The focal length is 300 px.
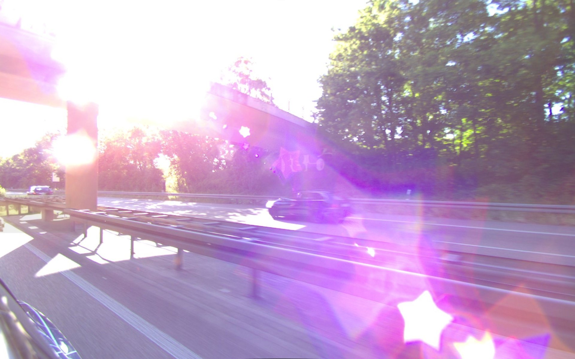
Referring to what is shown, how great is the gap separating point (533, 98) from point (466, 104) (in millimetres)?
3072

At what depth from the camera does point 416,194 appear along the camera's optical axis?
1933 cm

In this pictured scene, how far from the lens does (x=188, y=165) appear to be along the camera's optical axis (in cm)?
3636

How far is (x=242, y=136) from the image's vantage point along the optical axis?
2048 centimetres

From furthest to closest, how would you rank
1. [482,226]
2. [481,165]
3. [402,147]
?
1. [402,147]
2. [481,165]
3. [482,226]

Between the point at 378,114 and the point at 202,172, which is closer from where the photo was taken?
the point at 378,114

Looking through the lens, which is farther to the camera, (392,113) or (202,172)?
(202,172)

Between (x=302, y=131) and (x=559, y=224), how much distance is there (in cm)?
1531

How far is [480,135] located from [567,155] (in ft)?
20.0

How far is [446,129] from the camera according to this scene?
787 inches

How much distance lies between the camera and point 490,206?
532 inches

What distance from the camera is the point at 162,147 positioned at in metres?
34.6

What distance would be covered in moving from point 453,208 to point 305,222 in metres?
7.69

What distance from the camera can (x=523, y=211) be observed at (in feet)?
42.4

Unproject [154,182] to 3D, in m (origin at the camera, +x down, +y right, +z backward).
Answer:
(0.49, -17.73, -41.20)

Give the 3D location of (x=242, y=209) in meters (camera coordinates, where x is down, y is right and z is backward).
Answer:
(2.07, -2.77, -20.35)

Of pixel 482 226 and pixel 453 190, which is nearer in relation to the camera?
pixel 482 226

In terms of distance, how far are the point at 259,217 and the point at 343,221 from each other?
17.2 feet

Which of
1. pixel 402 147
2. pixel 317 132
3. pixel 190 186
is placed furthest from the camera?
pixel 190 186

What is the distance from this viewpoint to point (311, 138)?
82.8 ft

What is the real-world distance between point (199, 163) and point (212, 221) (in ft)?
82.0

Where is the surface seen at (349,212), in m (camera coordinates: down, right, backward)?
(1.33, 2.68, -12.00)

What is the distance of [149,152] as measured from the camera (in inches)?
1291
